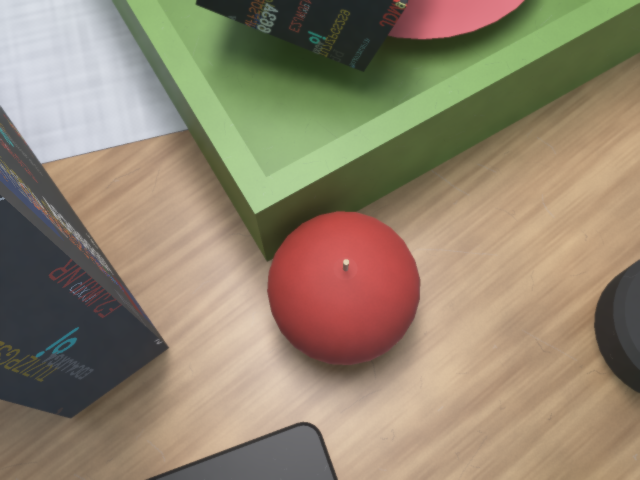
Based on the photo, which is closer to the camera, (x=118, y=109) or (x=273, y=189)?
(x=273, y=189)

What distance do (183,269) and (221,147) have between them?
0.288ft

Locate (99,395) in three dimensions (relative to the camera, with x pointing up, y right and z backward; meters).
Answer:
(-0.077, -0.109, -0.378)

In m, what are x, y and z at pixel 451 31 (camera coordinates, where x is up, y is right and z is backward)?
(0.115, 0.073, -0.421)

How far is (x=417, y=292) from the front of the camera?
0.351m

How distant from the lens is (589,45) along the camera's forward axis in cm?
38.2

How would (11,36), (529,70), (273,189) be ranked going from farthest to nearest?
(11,36)
(529,70)
(273,189)

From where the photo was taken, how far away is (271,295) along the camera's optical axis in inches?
13.89

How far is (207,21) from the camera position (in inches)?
17.62

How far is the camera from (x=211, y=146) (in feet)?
1.169

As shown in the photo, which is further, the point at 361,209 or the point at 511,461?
the point at 361,209

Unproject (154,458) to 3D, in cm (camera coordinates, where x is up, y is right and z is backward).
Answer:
(-10.7, -8.1, -37.4)

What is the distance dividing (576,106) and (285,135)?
0.166 meters

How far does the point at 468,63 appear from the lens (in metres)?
0.438

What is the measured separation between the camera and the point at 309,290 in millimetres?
334

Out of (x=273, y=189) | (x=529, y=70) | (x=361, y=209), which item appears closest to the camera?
(x=273, y=189)

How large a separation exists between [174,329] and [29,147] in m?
0.133

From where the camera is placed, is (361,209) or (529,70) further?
(361,209)

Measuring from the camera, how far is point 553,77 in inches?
15.58

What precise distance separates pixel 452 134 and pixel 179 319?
0.557ft

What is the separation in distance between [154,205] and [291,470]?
6.26 inches

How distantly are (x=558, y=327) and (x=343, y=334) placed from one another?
0.127m

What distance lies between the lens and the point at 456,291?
1.311ft
